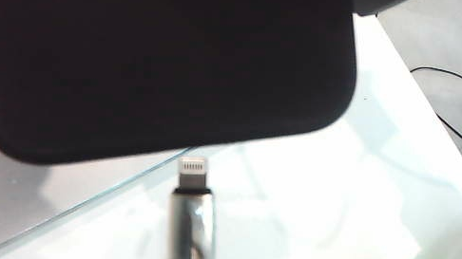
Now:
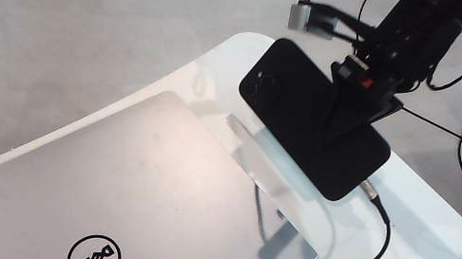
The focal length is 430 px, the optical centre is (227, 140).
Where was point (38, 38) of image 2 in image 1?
out of view
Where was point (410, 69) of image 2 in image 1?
moved
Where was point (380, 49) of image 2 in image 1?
moved
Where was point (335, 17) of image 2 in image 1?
moved
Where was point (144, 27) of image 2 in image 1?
out of view
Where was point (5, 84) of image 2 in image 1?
out of view
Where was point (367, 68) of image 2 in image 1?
moved
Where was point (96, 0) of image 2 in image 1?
out of view
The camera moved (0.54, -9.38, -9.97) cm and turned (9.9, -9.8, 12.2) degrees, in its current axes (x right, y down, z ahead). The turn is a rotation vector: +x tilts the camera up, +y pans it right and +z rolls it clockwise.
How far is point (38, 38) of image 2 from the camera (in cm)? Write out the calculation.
Same point in image 1: out of view, so can't triangulate
Estimated depth ~ 136.4 cm
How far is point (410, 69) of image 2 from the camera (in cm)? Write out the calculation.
Same point in image 1: it moved, so can't triangulate
Estimated depth ~ 35.9 cm
